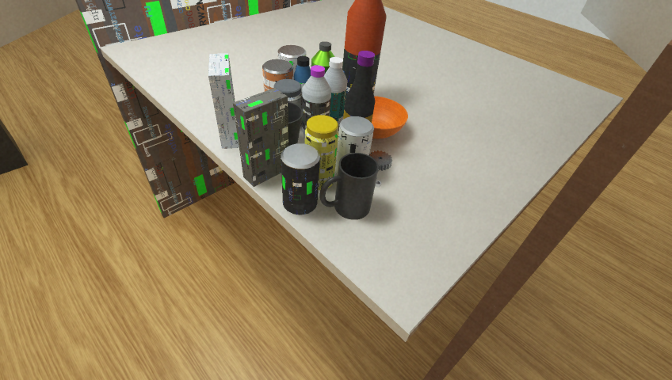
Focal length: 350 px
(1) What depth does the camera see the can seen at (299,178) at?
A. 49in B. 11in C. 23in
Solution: C
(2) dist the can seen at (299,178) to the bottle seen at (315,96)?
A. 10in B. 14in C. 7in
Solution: A
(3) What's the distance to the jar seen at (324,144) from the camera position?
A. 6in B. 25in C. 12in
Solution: B
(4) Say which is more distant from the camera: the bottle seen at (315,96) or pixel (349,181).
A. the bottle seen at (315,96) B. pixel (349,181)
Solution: A
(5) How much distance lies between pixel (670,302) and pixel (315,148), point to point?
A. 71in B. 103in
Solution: A
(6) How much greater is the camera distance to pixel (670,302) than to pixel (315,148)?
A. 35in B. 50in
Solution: A
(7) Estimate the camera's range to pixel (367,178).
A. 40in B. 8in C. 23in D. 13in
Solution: C
